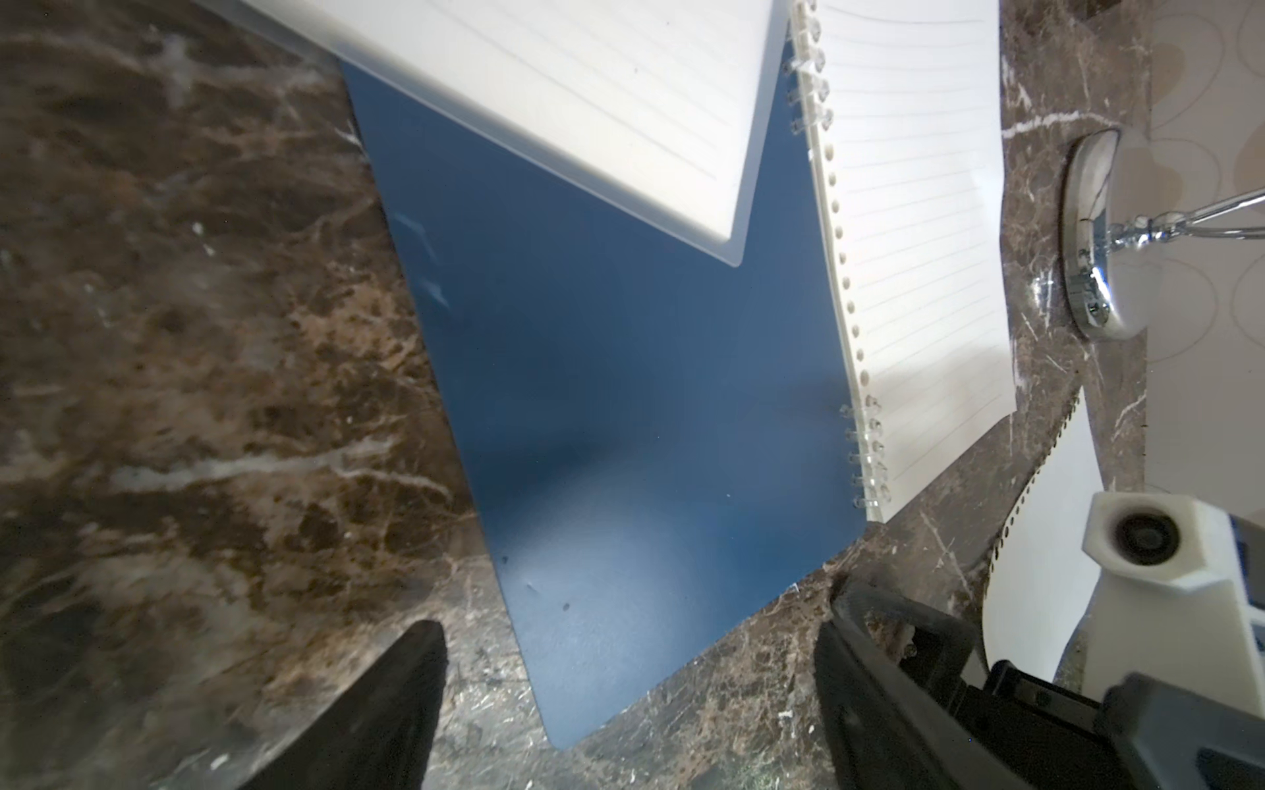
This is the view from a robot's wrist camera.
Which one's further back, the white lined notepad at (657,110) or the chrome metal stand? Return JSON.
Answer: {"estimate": "chrome metal stand"}
